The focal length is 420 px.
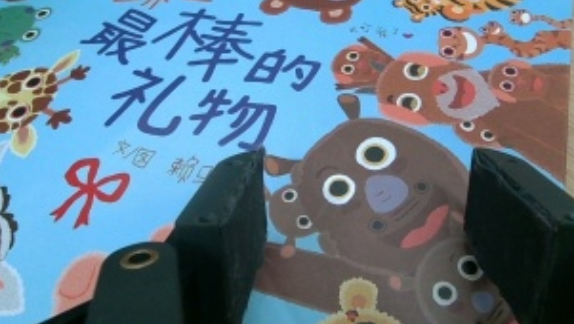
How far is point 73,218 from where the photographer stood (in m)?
0.13

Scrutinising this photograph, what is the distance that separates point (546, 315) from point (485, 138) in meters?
0.07

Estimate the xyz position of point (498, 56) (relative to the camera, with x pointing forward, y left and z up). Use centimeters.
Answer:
(13.5, -7.3, 3.7)

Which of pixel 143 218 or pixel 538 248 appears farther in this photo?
pixel 143 218

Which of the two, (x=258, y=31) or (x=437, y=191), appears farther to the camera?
(x=258, y=31)

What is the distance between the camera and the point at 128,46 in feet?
0.56

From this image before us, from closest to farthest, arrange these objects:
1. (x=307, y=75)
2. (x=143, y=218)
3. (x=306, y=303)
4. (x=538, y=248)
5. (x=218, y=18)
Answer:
(x=538, y=248)
(x=306, y=303)
(x=143, y=218)
(x=307, y=75)
(x=218, y=18)

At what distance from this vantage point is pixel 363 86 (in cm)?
13.8

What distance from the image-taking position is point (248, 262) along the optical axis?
8.3 cm

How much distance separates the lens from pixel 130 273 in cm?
6.4

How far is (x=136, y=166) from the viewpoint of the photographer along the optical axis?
0.443ft

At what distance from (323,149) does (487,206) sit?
2.23 inches

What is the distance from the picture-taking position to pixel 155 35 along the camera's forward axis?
172 millimetres

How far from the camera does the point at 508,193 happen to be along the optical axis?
0.07 meters

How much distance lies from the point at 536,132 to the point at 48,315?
0.14 m

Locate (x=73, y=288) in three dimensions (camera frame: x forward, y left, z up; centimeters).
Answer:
(11.5, 5.5, -3.3)

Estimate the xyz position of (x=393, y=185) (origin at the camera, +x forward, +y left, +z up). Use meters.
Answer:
(0.115, -0.030, -0.007)

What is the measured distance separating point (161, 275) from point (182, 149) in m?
0.08

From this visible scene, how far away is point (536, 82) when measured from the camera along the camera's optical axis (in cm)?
12.6

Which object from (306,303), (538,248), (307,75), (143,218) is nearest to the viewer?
(538,248)

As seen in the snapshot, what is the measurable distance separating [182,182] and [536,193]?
0.316 ft

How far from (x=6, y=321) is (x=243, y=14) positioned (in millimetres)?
127
